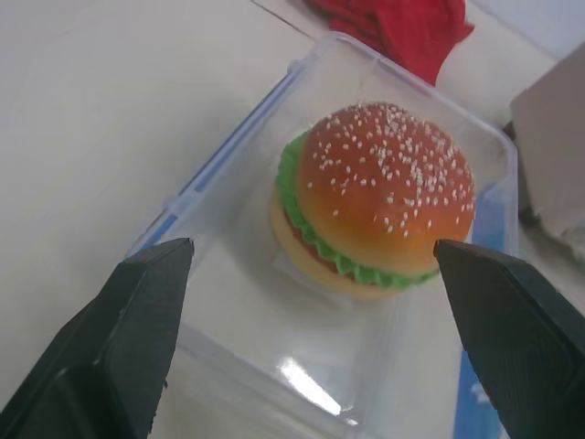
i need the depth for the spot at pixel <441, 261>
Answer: Approx. 10.1 centimeters.
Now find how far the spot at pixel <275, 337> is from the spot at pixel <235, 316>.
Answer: Approx. 2.2 centimeters.
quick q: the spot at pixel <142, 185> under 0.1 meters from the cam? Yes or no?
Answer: No.
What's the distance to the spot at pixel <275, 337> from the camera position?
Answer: Approx. 17.3 centimeters.
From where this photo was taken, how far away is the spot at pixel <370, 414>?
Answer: Approx. 17.0 centimeters.
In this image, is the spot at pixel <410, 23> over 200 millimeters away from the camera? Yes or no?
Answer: Yes.
